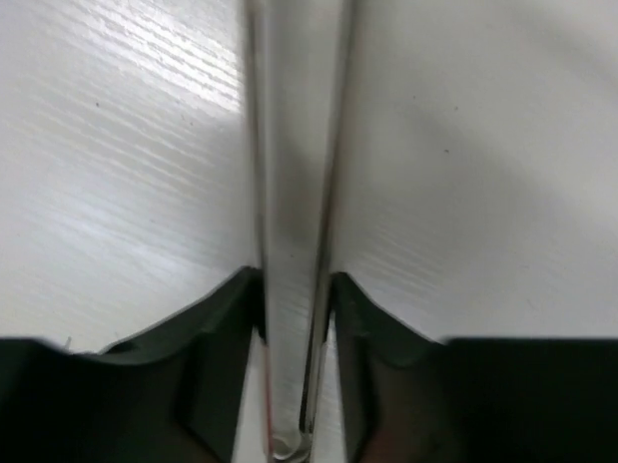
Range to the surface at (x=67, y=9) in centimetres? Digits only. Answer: 11.8
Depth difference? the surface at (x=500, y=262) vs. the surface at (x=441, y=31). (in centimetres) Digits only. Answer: 3.2
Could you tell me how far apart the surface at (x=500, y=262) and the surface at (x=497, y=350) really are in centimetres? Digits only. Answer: 13.6
